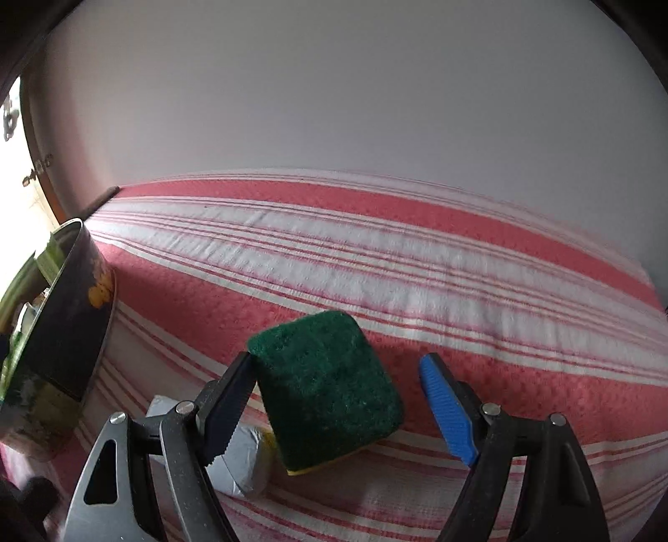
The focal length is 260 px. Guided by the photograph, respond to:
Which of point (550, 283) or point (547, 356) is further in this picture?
point (550, 283)

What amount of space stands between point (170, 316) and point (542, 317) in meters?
0.26

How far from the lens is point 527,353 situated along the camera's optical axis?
0.12 meters

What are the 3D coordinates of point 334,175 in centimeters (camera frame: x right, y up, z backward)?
(-0.4, 13.1, -28.4)

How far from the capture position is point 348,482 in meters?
0.09

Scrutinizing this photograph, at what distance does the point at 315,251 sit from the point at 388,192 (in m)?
0.12

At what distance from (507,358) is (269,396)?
13.0 cm

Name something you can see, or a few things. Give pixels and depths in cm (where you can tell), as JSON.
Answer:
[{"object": "grey-white packet", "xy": [242, 454]}, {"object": "green-topped yellow sponge", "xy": [330, 388], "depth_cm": 9.8}]

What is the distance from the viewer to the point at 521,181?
0.24 m

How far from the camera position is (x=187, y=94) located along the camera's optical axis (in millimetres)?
266

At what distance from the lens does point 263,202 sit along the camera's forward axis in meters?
0.25

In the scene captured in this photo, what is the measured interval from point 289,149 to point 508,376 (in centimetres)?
35.5

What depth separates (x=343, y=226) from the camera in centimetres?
21.1

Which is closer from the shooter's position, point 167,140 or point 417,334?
point 417,334

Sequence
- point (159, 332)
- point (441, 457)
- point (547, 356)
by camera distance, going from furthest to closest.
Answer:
point (159, 332) → point (547, 356) → point (441, 457)

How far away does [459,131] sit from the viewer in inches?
9.13

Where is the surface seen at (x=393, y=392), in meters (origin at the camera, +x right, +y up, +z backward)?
(0.023, -0.044, -0.098)

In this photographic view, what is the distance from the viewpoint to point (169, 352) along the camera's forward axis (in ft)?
0.43
